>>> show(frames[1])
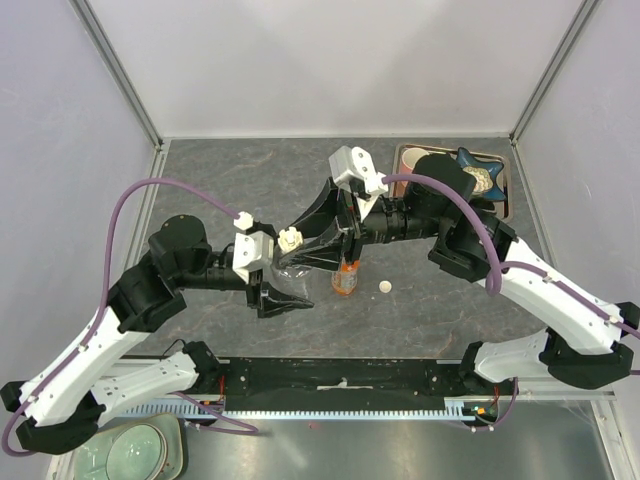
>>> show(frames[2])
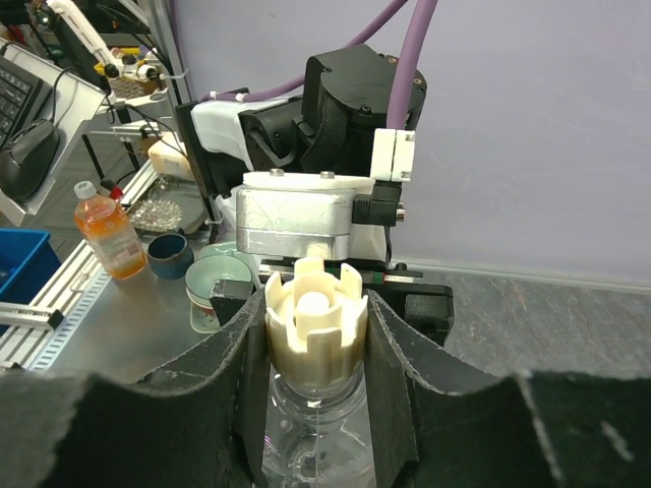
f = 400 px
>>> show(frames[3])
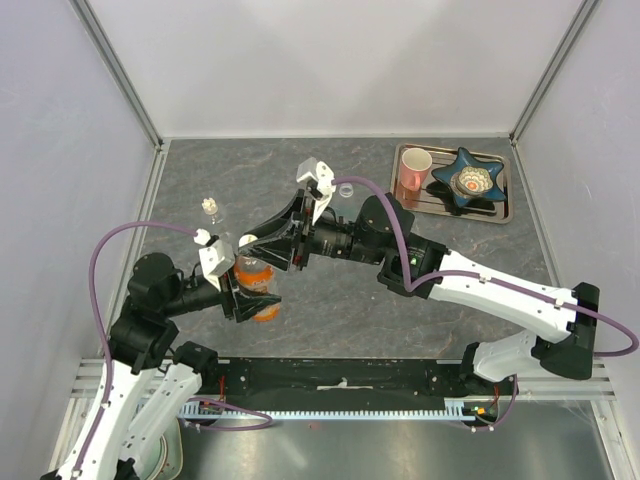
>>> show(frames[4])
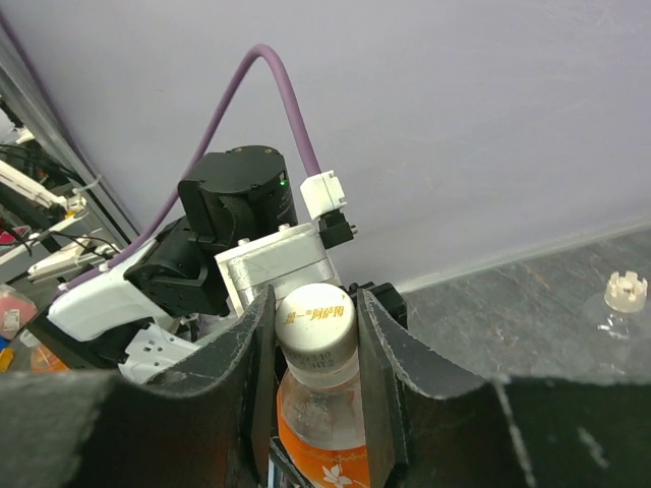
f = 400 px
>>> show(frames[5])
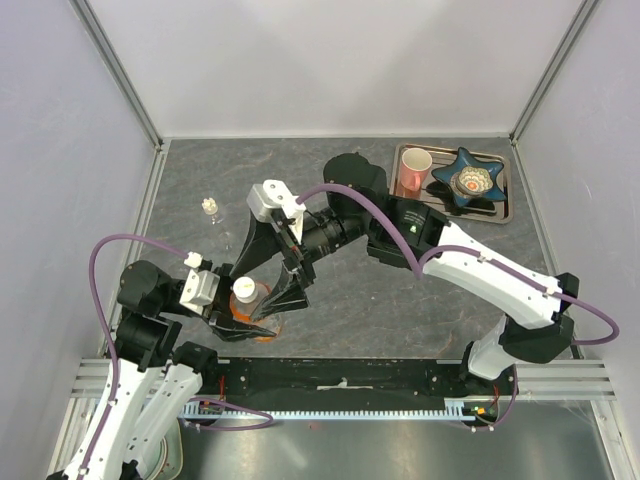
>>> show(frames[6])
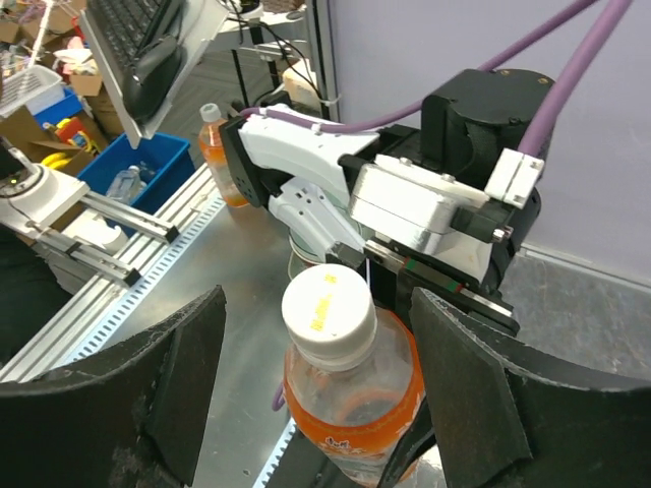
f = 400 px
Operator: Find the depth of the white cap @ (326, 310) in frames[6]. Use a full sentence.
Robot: From the lens, the white cap @ (326, 310) in frames[6] is about 126 mm away.
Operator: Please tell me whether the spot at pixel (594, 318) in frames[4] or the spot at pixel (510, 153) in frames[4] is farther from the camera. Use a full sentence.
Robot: Comparing how far the spot at pixel (594, 318) in frames[4] and the spot at pixel (510, 153) in frames[4] are from the camera, the farther is the spot at pixel (510, 153) in frames[4].
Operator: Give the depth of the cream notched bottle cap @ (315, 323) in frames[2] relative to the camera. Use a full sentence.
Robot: The cream notched bottle cap @ (315, 323) in frames[2] appears at a camera distance of 112 mm.
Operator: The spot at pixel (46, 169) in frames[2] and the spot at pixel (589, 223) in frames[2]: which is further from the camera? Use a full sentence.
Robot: Measured from the camera, the farther of the spot at pixel (46, 169) in frames[2] and the spot at pixel (589, 223) in frames[2] is the spot at pixel (589, 223) in frames[2].
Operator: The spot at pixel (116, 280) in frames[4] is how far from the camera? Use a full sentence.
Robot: The z-distance from the camera to the spot at pixel (116, 280) in frames[4] is 342 mm.
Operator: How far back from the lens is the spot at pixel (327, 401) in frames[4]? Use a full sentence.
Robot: The spot at pixel (327, 401) in frames[4] sits 144 mm from the camera.
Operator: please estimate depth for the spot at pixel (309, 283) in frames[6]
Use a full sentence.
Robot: From the look of it, the spot at pixel (309, 283) in frames[6] is 133 mm from the camera.
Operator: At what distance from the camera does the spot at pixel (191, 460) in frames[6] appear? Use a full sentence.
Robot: The depth of the spot at pixel (191, 460) in frames[6] is 112 mm.
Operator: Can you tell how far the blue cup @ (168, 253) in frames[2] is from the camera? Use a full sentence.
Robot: Along the camera's viewing axis, the blue cup @ (168, 253) in frames[2] is 809 mm out.
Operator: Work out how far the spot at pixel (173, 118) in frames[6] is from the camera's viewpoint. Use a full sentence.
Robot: In camera coordinates, the spot at pixel (173, 118) in frames[6] has a depth of 2404 mm.
